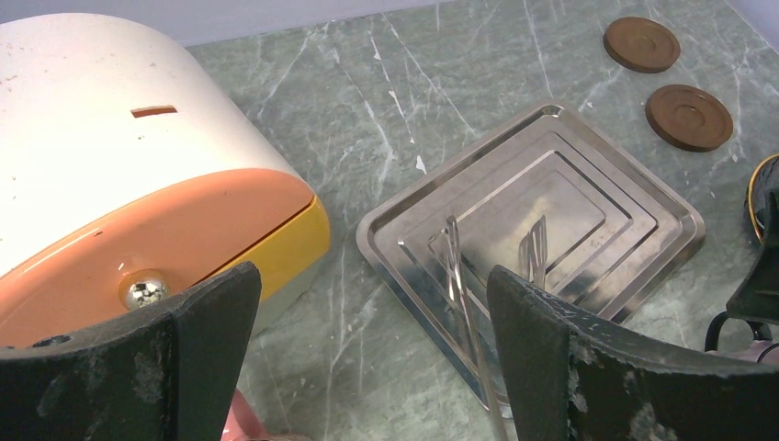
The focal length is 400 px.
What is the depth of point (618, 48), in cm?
58.7
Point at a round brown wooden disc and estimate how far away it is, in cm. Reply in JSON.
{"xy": [639, 43], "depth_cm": 59.6}
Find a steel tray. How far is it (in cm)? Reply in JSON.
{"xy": [545, 167], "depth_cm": 49.8}
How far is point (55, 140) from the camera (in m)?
0.19
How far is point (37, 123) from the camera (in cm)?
19.8
